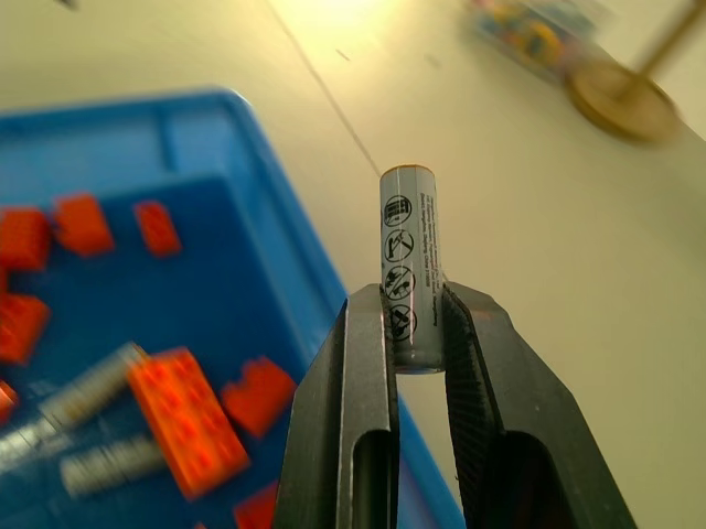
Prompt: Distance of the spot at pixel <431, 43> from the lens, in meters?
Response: About 0.459 m.

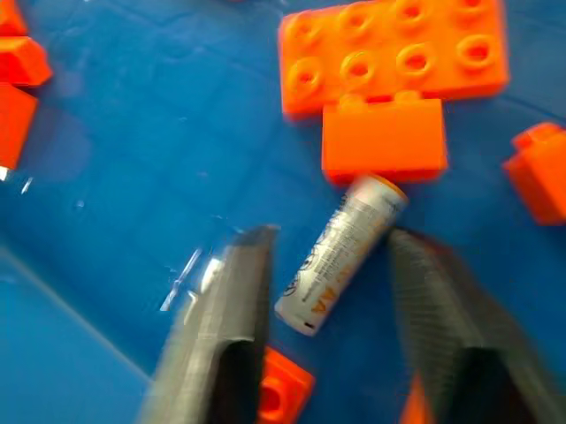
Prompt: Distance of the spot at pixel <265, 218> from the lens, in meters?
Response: About 0.122 m.

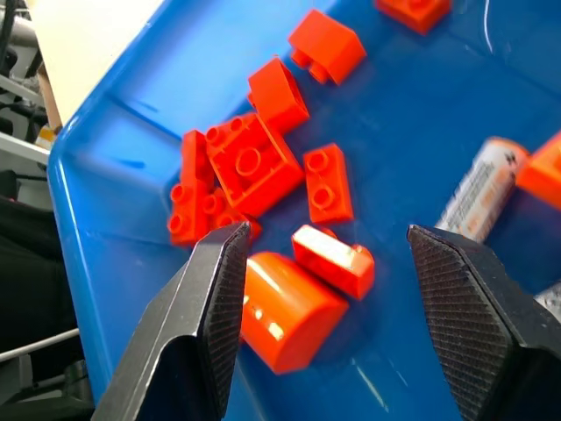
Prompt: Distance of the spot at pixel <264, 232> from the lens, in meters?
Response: About 0.177 m.

